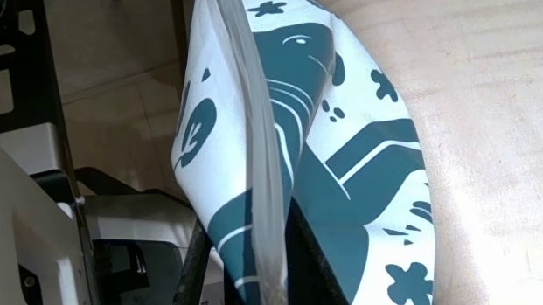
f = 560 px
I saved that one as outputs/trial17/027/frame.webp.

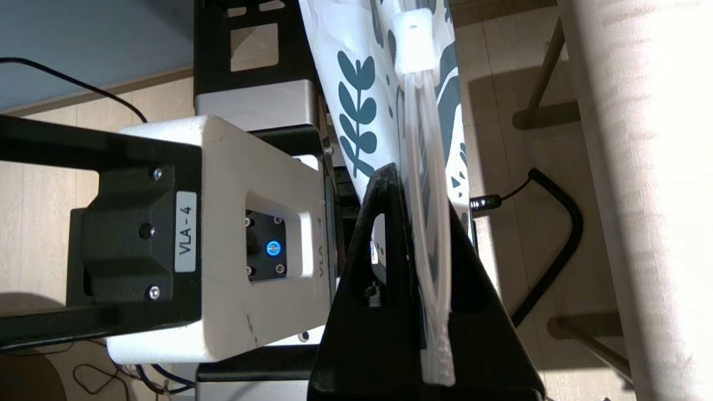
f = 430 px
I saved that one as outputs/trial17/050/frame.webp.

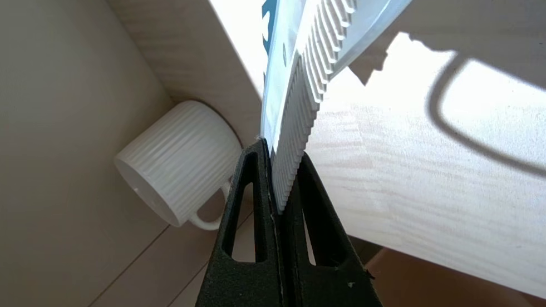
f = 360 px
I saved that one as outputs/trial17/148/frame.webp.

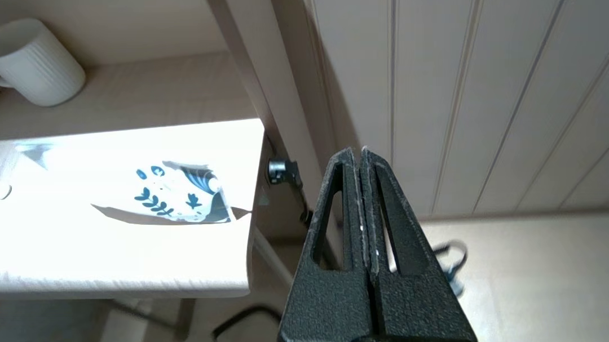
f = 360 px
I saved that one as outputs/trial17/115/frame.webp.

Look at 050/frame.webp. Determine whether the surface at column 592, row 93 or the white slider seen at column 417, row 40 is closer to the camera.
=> The white slider seen at column 417, row 40
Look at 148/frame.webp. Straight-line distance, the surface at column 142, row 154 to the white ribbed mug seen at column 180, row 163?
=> 3.4 cm
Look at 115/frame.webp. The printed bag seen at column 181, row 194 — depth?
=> 44.8 cm
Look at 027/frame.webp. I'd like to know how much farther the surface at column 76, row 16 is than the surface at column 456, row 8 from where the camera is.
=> 99.9 cm
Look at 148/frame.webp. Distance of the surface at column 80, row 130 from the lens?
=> 33.4 cm
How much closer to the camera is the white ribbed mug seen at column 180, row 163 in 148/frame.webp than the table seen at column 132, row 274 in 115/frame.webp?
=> 9.4 cm
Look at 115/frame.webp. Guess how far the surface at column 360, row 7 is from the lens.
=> 50.6 cm
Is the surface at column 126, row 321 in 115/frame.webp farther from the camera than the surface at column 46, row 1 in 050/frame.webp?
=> Yes
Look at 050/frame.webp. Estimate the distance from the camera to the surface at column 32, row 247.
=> 135.4 cm
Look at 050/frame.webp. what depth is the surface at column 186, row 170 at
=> 22.4 cm
